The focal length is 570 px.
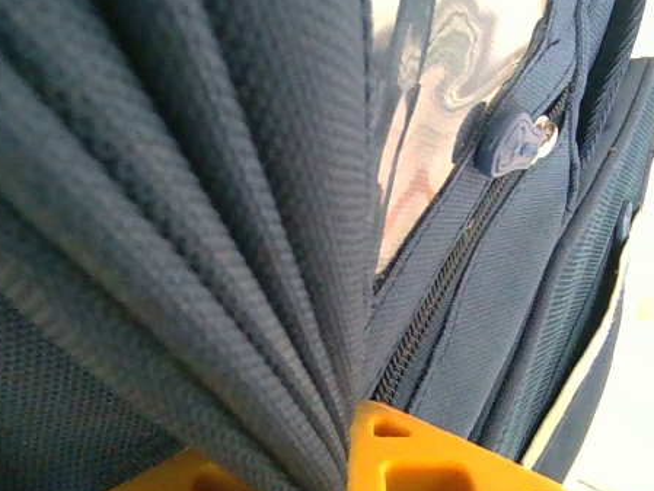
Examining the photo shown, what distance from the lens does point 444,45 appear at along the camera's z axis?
12.2 centimetres

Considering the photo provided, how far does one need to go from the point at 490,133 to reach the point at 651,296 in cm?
66.7

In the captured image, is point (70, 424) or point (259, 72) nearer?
point (259, 72)

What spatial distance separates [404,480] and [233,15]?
58mm

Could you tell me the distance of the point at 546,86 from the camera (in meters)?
0.155

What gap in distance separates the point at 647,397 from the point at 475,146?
655 mm

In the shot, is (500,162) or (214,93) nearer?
(214,93)

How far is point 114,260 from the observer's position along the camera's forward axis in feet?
0.149

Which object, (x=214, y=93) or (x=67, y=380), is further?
(x=67, y=380)

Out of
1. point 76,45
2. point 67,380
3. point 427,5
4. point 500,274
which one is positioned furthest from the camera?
point 500,274

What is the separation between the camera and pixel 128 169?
4.6 centimetres

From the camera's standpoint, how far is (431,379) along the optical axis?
0.146 m

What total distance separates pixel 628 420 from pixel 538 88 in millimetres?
643

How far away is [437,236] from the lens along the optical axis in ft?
0.443

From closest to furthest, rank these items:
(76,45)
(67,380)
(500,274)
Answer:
1. (76,45)
2. (67,380)
3. (500,274)

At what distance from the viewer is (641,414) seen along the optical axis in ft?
2.174

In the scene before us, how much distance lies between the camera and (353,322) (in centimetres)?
7.0

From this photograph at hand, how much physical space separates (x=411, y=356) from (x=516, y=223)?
0.161ft

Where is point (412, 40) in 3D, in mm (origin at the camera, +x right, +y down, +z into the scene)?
(17, -41, 113)

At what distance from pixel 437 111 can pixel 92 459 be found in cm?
9.4

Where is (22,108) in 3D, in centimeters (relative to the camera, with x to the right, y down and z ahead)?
(-2.1, -1.0, 4.0)

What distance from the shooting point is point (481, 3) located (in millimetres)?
127

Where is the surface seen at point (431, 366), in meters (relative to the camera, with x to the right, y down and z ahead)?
(0.026, 0.030, 0.145)
